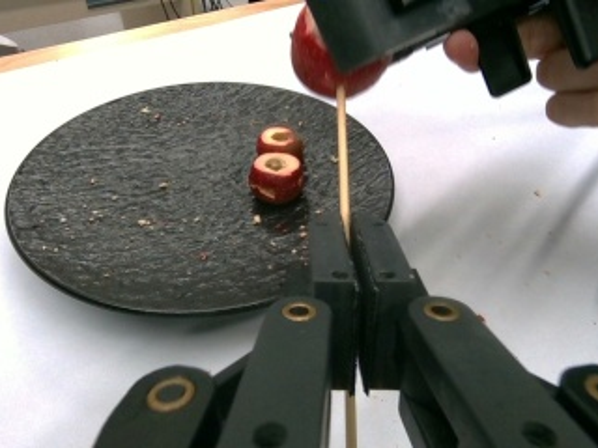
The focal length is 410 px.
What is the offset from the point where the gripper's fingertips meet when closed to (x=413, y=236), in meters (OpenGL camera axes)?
(0.054, -0.001, -0.118)

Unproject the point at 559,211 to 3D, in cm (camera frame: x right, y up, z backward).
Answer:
(16.5, 0.8, -25.3)

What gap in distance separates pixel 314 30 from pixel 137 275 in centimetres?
12.6

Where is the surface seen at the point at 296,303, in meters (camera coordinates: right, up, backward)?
(0.000, -0.015, -0.074)

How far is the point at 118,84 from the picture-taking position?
1.135ft

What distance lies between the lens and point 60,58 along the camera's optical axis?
1.304 ft

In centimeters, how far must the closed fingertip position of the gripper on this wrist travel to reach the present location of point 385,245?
2.3

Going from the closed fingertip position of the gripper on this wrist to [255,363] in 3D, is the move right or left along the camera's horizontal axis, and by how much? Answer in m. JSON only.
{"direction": "left", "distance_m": 0.018}

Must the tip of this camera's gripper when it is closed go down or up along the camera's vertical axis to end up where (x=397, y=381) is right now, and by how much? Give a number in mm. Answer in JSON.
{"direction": "down", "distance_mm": 24}

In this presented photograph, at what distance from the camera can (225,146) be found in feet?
0.876

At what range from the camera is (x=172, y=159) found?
10.02 inches

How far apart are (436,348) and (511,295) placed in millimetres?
166

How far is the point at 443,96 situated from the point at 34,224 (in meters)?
0.331

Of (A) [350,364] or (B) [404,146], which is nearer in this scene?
(A) [350,364]

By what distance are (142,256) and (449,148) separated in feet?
0.746

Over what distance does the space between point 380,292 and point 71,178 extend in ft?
0.689

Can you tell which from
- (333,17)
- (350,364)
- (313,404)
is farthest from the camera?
(333,17)

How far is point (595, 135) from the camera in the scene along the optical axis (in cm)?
32.6

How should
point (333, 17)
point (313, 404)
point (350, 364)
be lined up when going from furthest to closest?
point (333, 17) → point (350, 364) → point (313, 404)

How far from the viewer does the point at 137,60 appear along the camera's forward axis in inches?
15.07

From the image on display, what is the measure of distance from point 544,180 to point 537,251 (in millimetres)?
77

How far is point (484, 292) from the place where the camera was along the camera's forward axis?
0.204 meters

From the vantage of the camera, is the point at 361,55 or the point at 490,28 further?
the point at 490,28

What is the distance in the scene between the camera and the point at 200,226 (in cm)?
21.4

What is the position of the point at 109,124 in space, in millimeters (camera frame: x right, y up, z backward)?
(-124, 66, -265)

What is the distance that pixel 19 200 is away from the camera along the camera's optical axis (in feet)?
0.660

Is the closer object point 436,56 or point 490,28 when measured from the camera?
point 490,28
